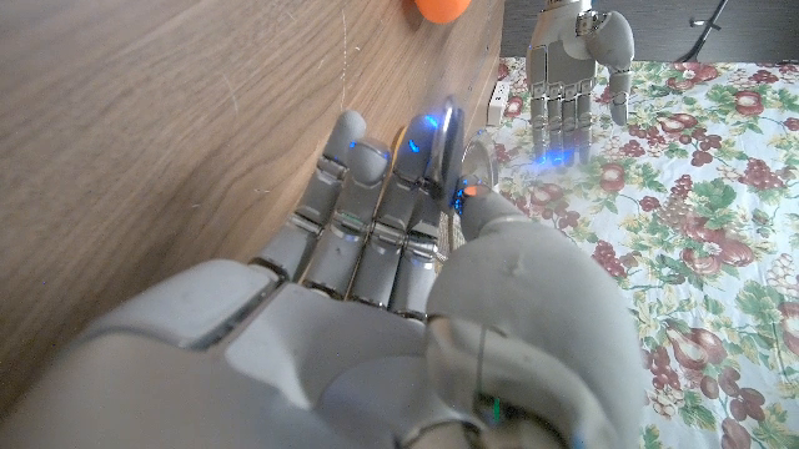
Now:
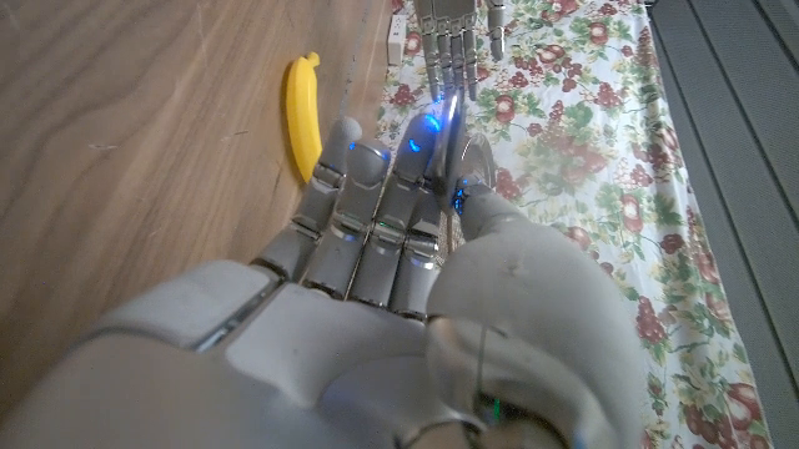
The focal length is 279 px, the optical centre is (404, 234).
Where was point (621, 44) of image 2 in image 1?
[783, 116]
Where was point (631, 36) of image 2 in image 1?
[796, 107]
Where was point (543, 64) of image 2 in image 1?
[666, 133]
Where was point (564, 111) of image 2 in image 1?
[693, 187]
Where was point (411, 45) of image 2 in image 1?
[512, 108]
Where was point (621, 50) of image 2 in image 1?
[783, 123]
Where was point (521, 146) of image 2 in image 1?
[630, 220]
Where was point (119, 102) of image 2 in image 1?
[278, 159]
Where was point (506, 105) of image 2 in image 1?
[614, 173]
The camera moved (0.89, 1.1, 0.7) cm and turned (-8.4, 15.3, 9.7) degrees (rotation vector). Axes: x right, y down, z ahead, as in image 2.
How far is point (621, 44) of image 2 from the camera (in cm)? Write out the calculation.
Same point in image 1: (783, 116)
Lens distortion: small, but non-square pixels can throw off triangulation
Depth ≈ 88.0 cm
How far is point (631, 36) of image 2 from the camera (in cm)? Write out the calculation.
Same point in image 1: (796, 107)
Lens distortion: small, but non-square pixels can throw off triangulation
Depth ≈ 89.0 cm
